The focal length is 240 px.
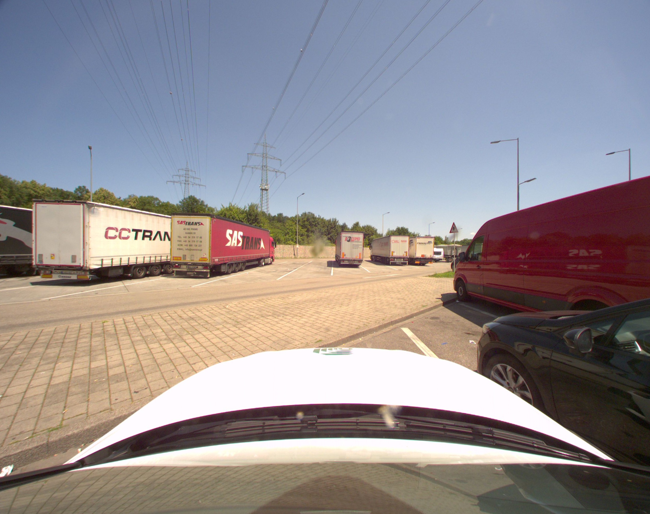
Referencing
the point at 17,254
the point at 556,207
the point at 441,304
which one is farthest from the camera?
the point at 17,254

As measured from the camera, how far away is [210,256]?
49.5 ft

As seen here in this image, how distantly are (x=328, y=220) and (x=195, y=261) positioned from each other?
1922 inches

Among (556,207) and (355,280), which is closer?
(556,207)

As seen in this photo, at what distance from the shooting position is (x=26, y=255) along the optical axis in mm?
14299

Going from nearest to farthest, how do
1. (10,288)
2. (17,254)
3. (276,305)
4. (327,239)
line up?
1. (276,305)
2. (10,288)
3. (17,254)
4. (327,239)

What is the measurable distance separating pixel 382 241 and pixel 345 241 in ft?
39.0

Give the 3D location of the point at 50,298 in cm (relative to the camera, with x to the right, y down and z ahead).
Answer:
(-1050, 158, 916)

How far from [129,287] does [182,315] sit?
340 inches

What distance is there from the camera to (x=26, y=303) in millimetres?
8148

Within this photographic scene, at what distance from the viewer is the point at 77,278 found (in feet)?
37.9

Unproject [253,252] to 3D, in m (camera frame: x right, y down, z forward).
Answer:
(-7.18, -0.29, 22.87)

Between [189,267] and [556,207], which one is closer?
[556,207]

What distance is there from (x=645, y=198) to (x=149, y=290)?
48.6 ft

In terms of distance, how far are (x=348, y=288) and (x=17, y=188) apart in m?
116

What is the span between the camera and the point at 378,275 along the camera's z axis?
17.9 m

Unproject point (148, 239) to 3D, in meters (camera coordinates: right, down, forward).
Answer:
(-11.31, -1.00, 15.17)

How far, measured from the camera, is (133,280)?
1414cm

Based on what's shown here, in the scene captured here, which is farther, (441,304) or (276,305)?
(441,304)

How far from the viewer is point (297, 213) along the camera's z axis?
48.3 metres

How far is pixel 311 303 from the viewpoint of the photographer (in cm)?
705

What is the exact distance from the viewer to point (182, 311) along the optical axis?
5.95 meters

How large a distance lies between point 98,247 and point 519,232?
16939 millimetres
